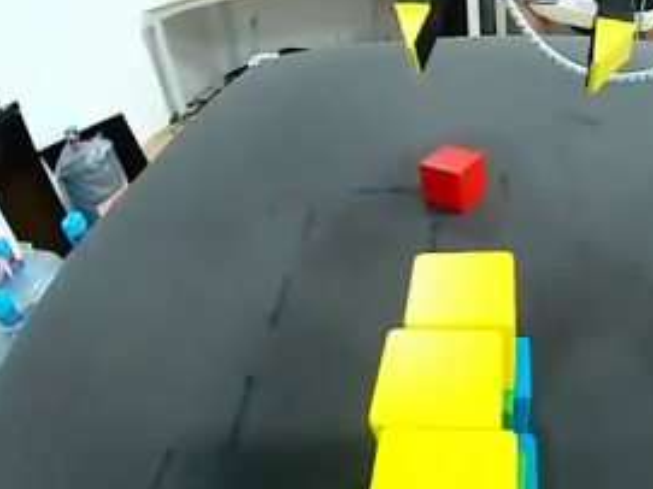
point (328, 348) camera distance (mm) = 252
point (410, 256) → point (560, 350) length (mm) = 107
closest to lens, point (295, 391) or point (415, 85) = point (295, 391)
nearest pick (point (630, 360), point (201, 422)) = point (630, 360)
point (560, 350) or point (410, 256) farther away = point (410, 256)
